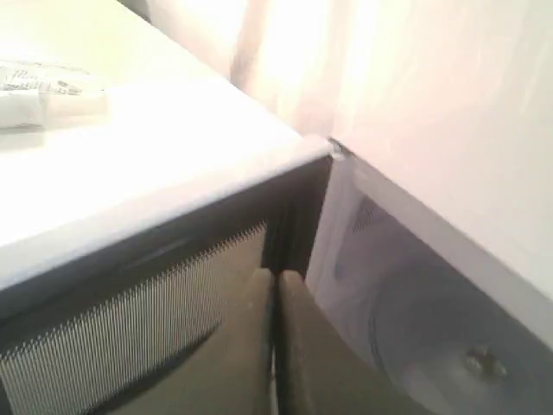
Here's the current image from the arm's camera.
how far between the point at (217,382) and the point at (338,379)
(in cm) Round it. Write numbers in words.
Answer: two centimetres
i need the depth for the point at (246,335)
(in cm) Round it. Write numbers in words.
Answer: eight centimetres
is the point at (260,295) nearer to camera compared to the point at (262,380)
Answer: no
